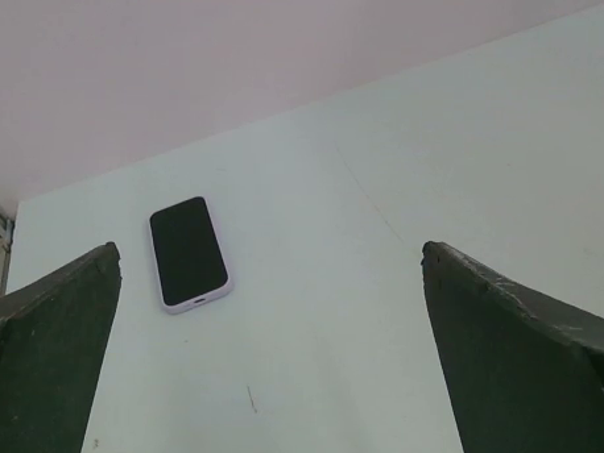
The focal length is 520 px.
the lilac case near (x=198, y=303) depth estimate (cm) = 51.8
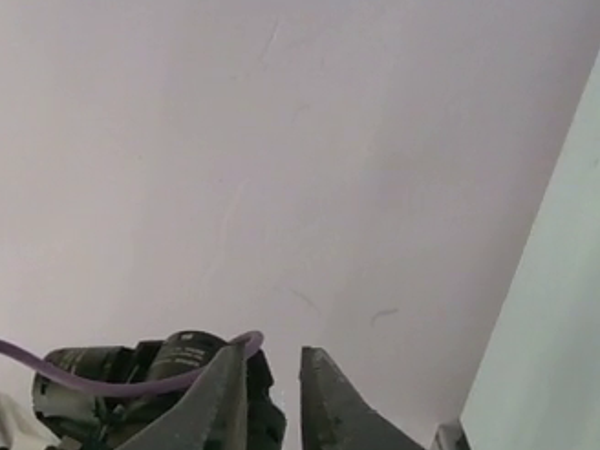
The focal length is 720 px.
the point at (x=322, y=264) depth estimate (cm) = 85.1
